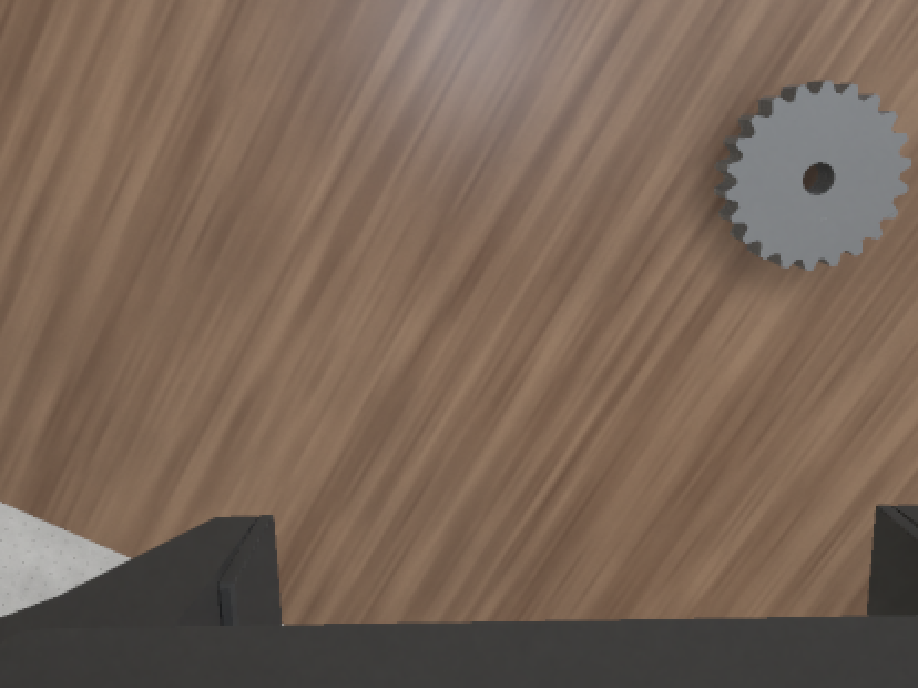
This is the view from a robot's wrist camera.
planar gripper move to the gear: right by 91 mm and up by 50 mm
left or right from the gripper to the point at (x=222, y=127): left
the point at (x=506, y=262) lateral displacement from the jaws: left by 5 mm
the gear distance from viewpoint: 216 mm
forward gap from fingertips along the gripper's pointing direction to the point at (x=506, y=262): 129 mm
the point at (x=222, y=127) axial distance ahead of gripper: 121 mm
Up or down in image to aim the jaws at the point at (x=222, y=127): up
